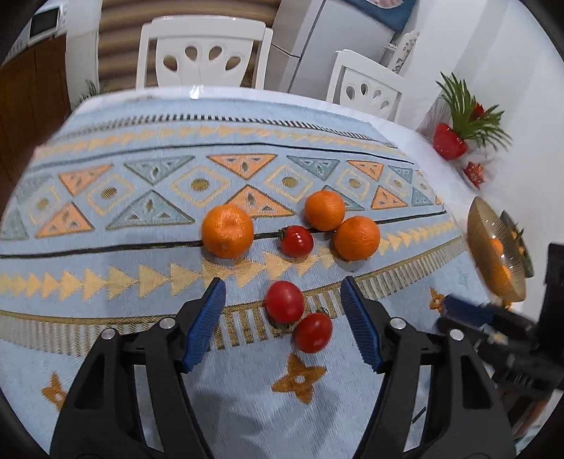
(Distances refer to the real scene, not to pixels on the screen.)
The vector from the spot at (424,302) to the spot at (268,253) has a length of 194 millimetres.
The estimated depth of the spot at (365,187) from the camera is 291 millimetres.
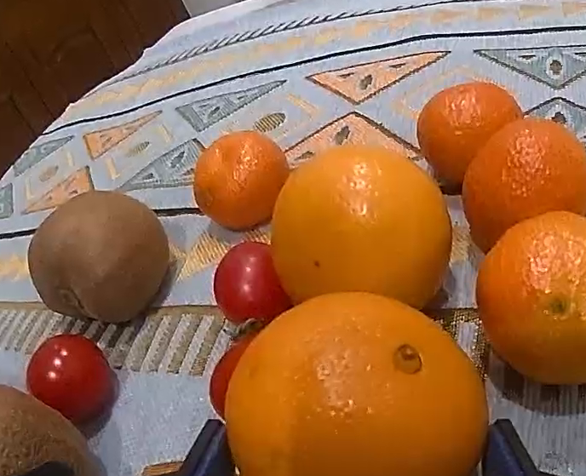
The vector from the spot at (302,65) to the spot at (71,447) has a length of 257 millimetres.
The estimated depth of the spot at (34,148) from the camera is 425 millimetres.
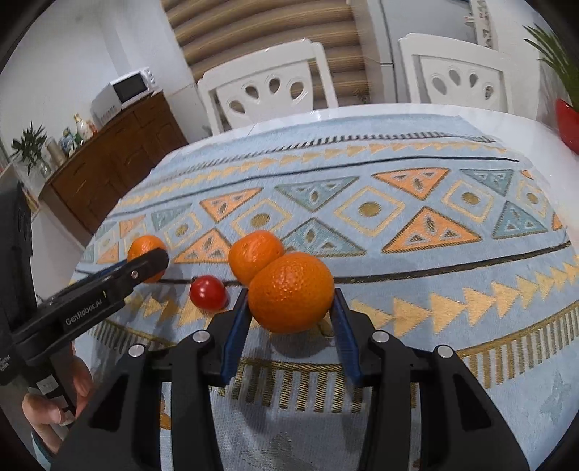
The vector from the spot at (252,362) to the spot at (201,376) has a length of 78 millimetres.
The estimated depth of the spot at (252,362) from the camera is 127 millimetres.
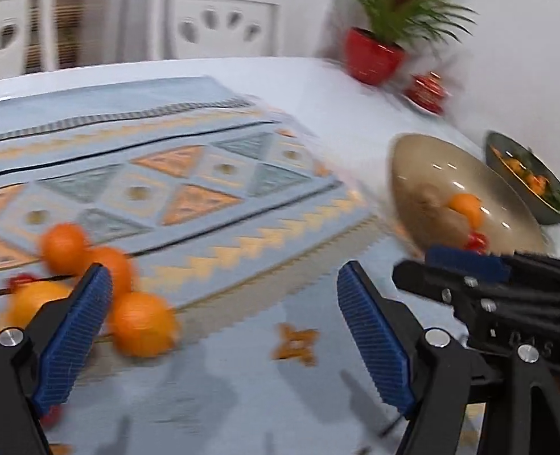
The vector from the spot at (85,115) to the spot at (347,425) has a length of 428 millimetres.
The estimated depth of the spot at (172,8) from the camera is 586 millimetres.
